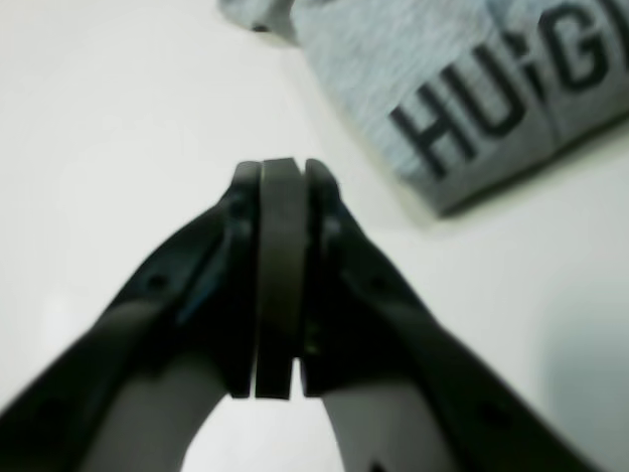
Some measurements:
Question: Say the depth of the spot at (545,94).
Answer: I'd estimate 23.2 cm.

Question: Estimate the distance from the camera to the spot at (39,65).
Answer: Approximately 35.6 cm.

Question: Estimate the camera's range to the spot at (99,169).
Answer: 30.5 cm or so.

Question: Quick check: how far is the spot at (413,206) from the spot at (605,126)?
Answer: That's roughly 9.0 cm.

Question: Could you work out the distance between the spot at (39,65) and the spot at (610,114)?
Answer: Just about 33.8 cm.

Question: quick check: the spot at (144,17) or the spot at (413,206) closer to cam?
Answer: The spot at (413,206) is the nearer one.

Question: I want to know how far the spot at (605,126) is from the camera.
Answer: 24.6 cm.

